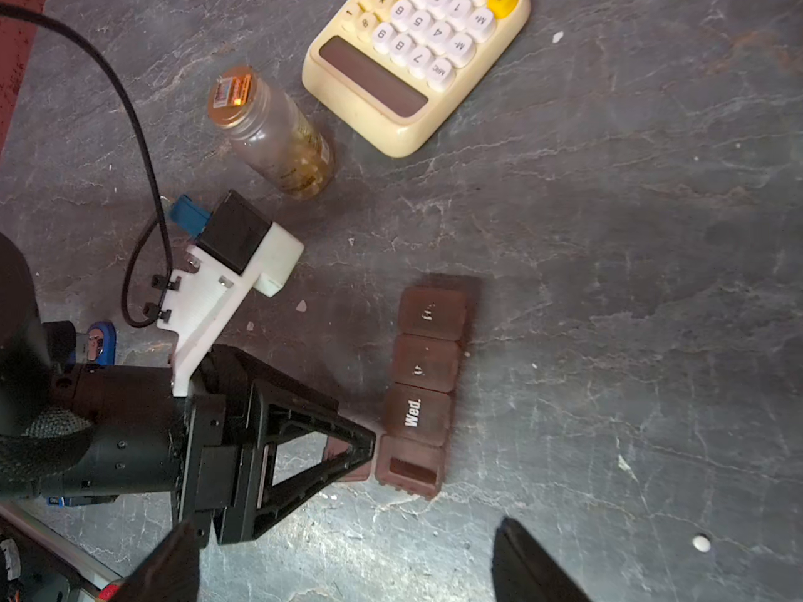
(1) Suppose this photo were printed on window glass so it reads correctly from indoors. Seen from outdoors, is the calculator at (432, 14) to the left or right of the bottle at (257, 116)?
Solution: Left
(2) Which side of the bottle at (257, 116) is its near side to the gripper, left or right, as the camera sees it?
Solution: Right
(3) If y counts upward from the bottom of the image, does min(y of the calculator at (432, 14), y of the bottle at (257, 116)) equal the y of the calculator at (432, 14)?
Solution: No
